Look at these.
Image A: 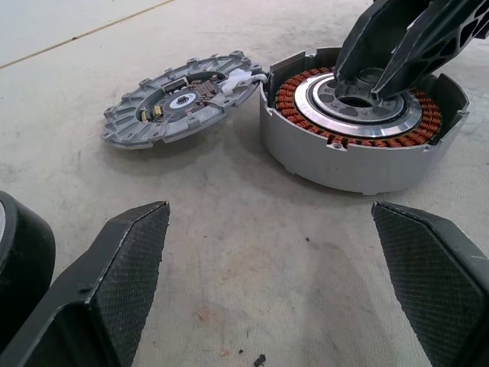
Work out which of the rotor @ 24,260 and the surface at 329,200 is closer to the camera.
rotor @ 24,260

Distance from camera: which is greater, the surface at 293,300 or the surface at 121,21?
surface at 121,21

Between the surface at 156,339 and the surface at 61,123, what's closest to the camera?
surface at 156,339

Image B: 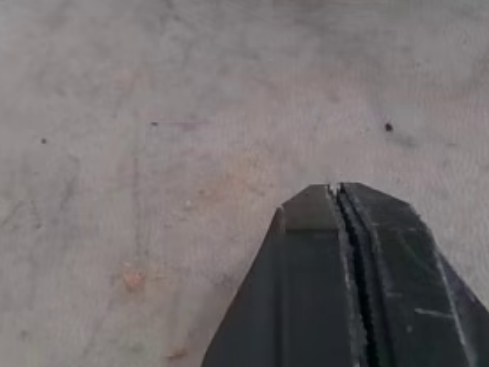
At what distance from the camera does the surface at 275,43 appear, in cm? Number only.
11.8

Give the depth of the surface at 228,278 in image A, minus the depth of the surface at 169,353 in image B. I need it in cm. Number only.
2.1

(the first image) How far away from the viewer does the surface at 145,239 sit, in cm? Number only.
8.2

